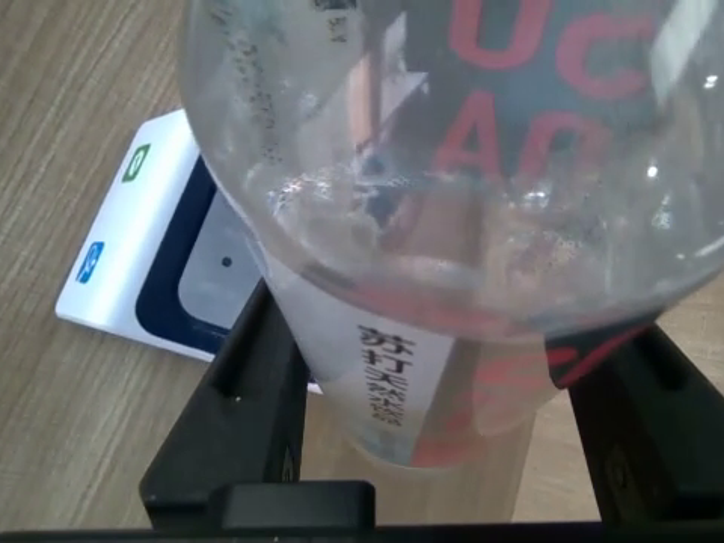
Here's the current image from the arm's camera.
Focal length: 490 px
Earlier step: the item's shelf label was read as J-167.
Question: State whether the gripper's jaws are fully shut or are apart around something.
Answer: Apart, around an object

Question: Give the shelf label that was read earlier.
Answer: J-167

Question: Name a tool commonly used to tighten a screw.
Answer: A screwdriver

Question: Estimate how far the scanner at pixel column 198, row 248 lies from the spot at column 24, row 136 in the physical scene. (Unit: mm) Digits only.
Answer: 97

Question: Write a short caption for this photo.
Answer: Gripper holding a clear plastic container

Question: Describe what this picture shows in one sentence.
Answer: A black gripper holds a clear plastic container with red lettering and a white label above a wood-grain surface, with a white and dark blue device lying behind it.

